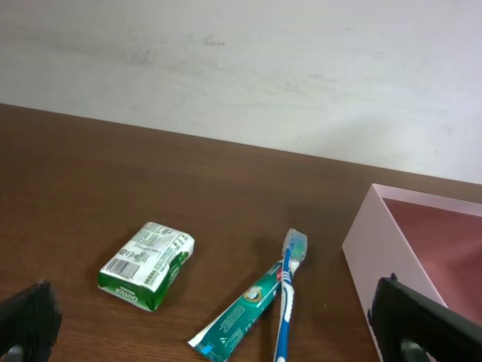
### Horizontally in the photo, is the path from the toothpaste tube at [215, 341] to the toothbrush at [295, 240] to the right or to the left?
right

### For moving the toothpaste tube at [215, 341] to the toothbrush at [295, 240], state the direction in the image: up or down.
up

### moving the gripper 56 mm forward: do the fingertips end up past the toothpaste tube at [215, 341]? Reply YES or NO.
NO.

